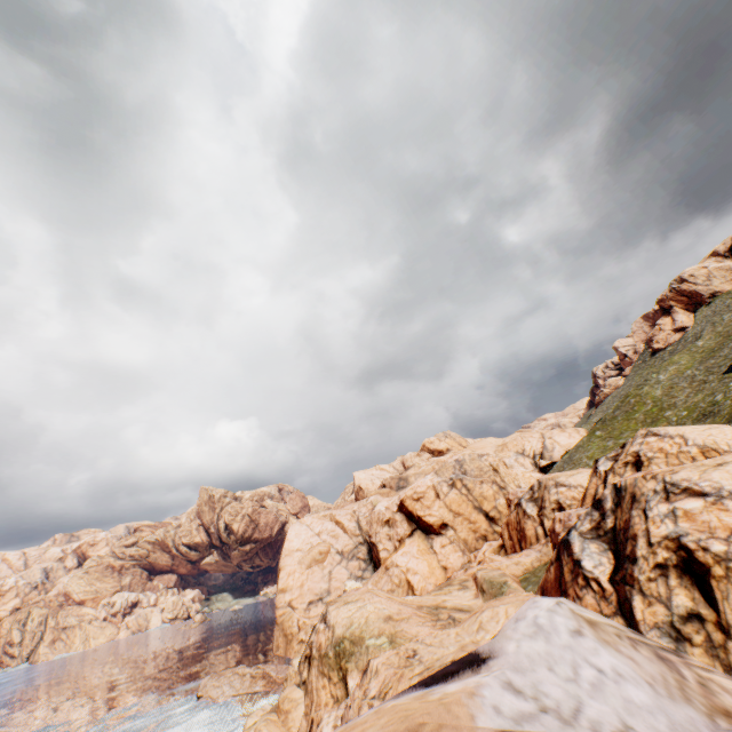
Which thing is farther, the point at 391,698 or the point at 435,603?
the point at 435,603

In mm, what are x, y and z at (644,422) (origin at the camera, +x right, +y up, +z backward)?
(47273, -9610, -62125)

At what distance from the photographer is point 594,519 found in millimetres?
17953

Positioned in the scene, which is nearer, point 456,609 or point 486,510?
point 456,609

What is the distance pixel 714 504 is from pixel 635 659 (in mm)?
11307

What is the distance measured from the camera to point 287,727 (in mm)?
25203

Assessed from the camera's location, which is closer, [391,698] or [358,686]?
[391,698]

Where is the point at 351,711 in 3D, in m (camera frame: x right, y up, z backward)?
(-0.59, -14.33, -15.16)

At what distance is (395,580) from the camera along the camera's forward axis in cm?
5466

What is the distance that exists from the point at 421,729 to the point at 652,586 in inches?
557

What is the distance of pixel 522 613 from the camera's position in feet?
19.6

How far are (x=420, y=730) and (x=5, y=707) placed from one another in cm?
10640

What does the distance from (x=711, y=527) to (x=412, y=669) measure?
1327 cm

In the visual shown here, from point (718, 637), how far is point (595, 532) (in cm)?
630

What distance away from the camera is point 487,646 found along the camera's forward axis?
509cm

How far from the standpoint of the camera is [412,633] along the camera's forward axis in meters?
24.9

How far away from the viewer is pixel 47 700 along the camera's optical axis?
62.7 metres

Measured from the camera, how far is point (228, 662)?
59.1 meters

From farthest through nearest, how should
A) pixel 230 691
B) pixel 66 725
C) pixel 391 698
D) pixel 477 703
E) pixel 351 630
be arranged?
1. pixel 66 725
2. pixel 230 691
3. pixel 351 630
4. pixel 391 698
5. pixel 477 703

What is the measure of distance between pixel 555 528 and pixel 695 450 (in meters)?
10.3

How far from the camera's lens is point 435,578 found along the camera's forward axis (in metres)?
54.5

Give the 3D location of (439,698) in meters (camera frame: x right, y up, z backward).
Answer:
(0.80, -3.59, -3.95)

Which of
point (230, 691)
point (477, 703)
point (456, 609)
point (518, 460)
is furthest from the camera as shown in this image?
point (518, 460)
